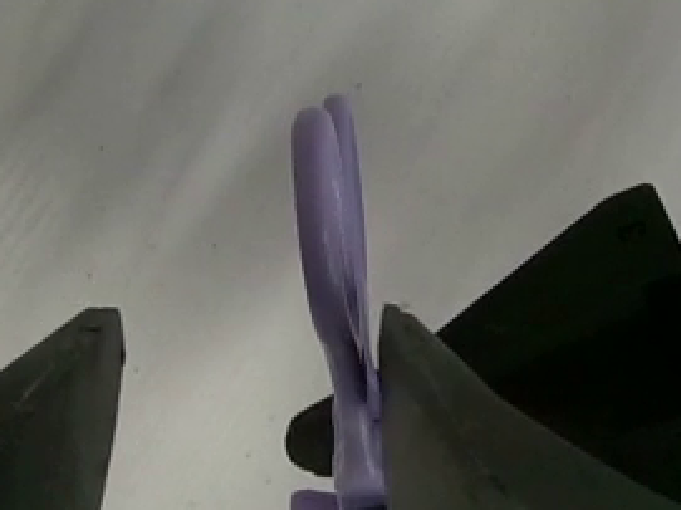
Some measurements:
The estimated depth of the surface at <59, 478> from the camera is 11.1 cm.
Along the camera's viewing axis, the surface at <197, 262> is 27.6 cm out.
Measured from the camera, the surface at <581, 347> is 17.0 cm away.
